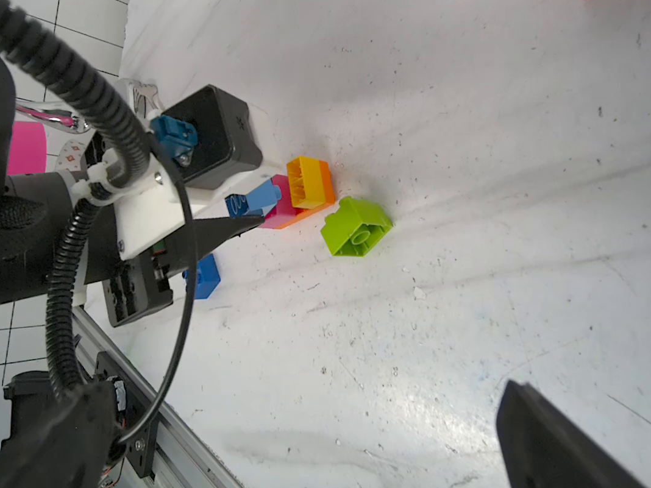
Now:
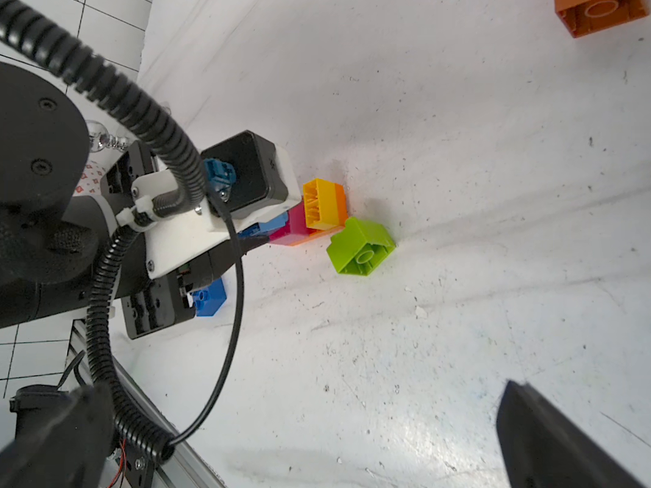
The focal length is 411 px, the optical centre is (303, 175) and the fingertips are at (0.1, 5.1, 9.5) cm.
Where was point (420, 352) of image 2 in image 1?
[419, 334]
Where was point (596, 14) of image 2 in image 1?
out of view
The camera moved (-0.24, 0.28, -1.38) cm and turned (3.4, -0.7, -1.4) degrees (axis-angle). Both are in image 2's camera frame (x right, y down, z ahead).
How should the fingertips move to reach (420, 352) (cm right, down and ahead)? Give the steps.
In image 1: (419, 334)
Lens distortion: small, but non-square pixels can throw off triangulation
Estimated depth ≈ 25.0 cm
Right of the camera ≈ 7.2 cm
Down from the camera ≈ 10.1 cm
Offset = (right, down, depth) - fingertips = (7.2, 10.1, 25.0) - (0.1, 5.1, 9.5) = (7.1, 5.0, 15.5) cm
Between the fingers? no
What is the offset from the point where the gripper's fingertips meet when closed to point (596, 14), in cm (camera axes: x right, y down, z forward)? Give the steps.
In image 1: out of view, so can't triangulate
Estimated depth ≈ 20.1 cm
Right of the camera ≈ 14.4 cm
Down from the camera ≈ -7.4 cm
Offset = (right, down, depth) - fingertips = (14.4, -7.4, 20.1) - (0.1, 5.1, 9.5) = (14.3, -12.5, 10.6) cm
Between the fingers? no
